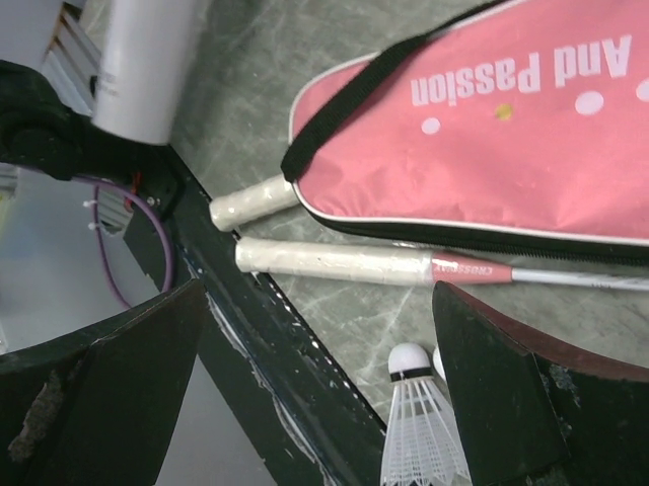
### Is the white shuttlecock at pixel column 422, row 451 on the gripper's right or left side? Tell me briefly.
I'm going with right.

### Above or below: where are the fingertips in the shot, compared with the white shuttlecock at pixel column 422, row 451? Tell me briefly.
In the shot, the fingertips are above the white shuttlecock at pixel column 422, row 451.

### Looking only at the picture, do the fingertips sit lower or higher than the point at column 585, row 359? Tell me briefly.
In the picture, the fingertips appear higher than the point at column 585, row 359.

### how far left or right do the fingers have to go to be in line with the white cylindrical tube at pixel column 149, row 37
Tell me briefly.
It comes to 149 millimetres to the left.

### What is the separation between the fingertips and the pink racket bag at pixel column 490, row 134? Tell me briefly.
132 millimetres away.

